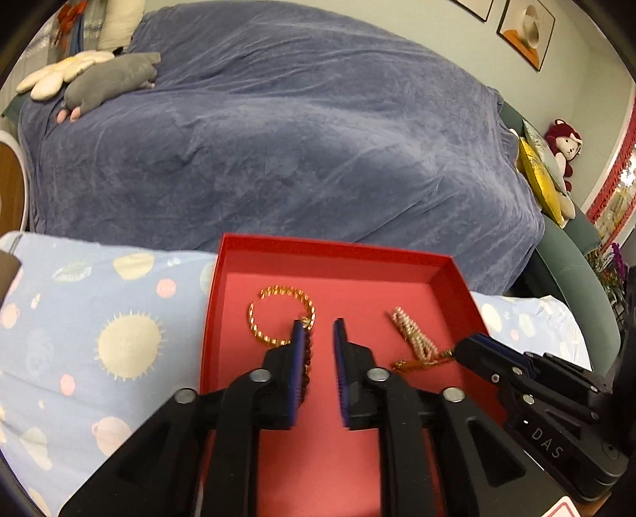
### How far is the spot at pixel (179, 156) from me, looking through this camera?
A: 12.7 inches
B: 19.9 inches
B

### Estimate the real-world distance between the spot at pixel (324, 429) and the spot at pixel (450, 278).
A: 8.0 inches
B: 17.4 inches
A

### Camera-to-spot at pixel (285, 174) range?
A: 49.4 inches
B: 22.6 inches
B

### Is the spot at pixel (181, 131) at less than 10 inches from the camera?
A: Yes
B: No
B

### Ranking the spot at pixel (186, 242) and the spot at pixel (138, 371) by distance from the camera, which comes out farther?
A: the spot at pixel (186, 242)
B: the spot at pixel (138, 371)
A

